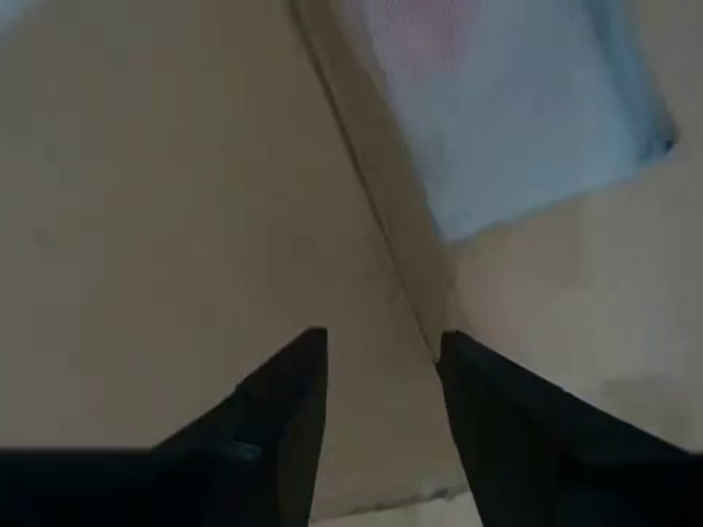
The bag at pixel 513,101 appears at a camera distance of 27.7 centimeters.
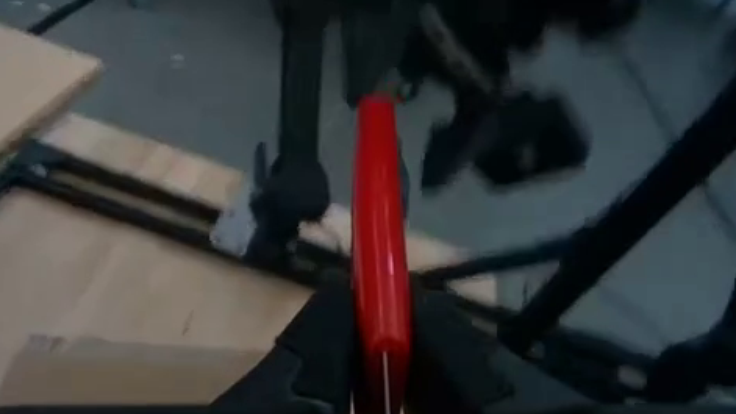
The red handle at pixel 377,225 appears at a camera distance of 10.5 centimeters.
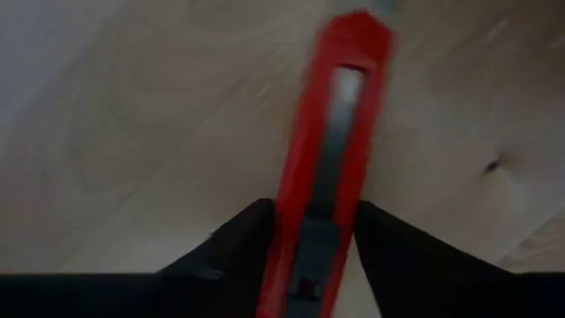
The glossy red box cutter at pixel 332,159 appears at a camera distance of 9.1 centimeters.
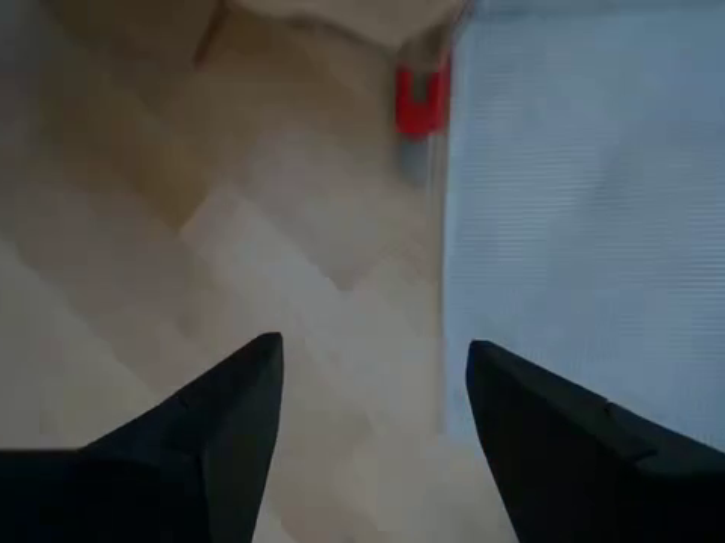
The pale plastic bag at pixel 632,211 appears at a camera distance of 26.3 centimeters.
